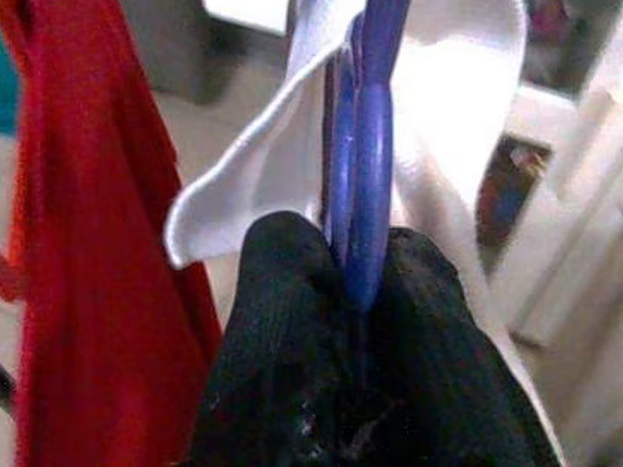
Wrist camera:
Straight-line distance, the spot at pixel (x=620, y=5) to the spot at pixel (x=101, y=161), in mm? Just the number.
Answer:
545
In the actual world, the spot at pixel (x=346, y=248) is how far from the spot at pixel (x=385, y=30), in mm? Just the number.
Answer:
28
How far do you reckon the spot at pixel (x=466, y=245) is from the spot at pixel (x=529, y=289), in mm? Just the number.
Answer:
752
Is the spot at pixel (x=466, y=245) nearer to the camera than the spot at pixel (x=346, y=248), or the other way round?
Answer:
spot at pixel (x=346, y=248)
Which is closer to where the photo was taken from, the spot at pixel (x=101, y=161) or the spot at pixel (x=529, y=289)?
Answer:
spot at pixel (x=101, y=161)
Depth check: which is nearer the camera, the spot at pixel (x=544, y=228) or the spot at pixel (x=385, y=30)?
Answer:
spot at pixel (x=385, y=30)
